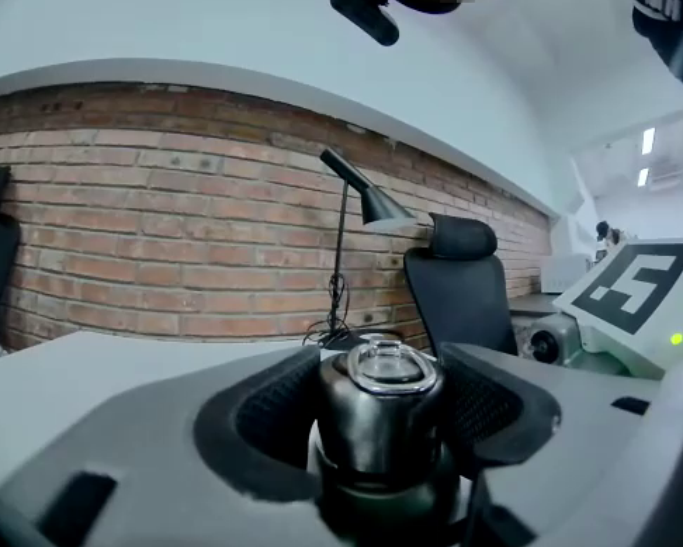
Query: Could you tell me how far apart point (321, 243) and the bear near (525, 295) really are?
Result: no bear in this image
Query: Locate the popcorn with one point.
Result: popcorn not found
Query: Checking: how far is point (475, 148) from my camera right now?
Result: about 71.8 cm
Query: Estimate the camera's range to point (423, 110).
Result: about 60.3 cm
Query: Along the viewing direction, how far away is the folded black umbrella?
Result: no folded black umbrella in view
